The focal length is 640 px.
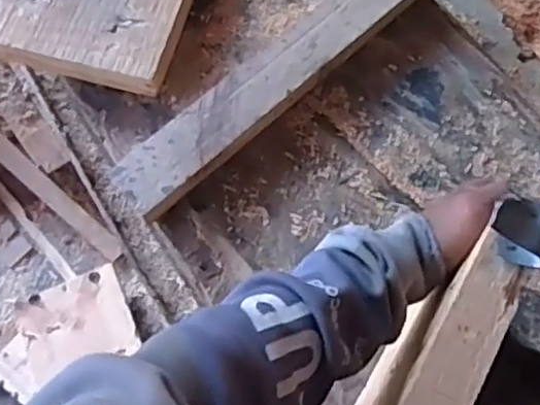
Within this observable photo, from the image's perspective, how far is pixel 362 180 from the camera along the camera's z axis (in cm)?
65.6

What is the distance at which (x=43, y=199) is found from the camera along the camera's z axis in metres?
1.35

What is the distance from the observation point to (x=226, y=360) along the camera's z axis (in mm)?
359

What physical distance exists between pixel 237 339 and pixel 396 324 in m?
0.14

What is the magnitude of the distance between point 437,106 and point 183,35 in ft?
0.95

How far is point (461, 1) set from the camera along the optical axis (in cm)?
77.4

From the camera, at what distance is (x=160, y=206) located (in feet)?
2.02

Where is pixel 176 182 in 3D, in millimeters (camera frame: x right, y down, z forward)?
(-88, -20, 615)

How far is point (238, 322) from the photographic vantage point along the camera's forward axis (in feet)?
1.24

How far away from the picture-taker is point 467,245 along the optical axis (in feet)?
1.50

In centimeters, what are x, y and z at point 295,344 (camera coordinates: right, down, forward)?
(1.5, 8.2, 38.7)

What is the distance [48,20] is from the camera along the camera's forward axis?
2.163 ft

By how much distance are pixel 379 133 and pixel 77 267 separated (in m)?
0.89

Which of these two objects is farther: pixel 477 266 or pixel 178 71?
pixel 178 71

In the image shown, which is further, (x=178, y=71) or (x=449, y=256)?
(x=178, y=71)

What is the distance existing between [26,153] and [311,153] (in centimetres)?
84.1

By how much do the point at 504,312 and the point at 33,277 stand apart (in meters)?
1.12

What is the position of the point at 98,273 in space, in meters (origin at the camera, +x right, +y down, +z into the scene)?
(-0.329, 0.132, 1.274)

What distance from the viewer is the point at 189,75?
0.69m
